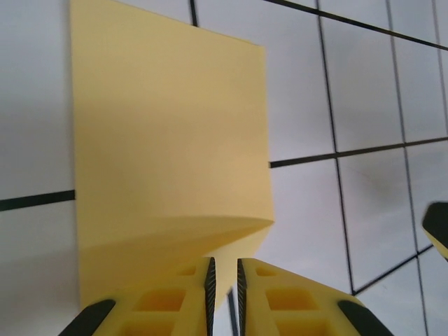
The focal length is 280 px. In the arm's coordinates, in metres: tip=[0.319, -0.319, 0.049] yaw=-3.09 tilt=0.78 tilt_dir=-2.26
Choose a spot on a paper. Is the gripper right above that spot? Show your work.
Paper: pixel (168, 140)
Spot straight below the gripper: (177, 250)
Error right in the image ≈ -0.005 m
Error up in the image ≈ 0.050 m
Image right, in the arm's axes = (cos(yaw), sin(yaw)) = (cos(-3.09), sin(-3.09)) = (-0.999, -0.052)
Image up, in the arm's axes = (-sin(yaw), cos(yaw)) = (0.052, -0.999)
Move = error right * image right + error up * image up = -0.005 * (-0.999, -0.052) + 0.050 * (0.052, -0.999) = (0.008, -0.050) m
Target = tip + move = (0.319, -0.319) + (0.008, -0.050) = (0.327, -0.369) m
Distance to move = sqrt(0.008^2 + (-0.050)^2) = 0.051 m
Lined up (within 0.02 m)? 0.051 >= 0.02, so no
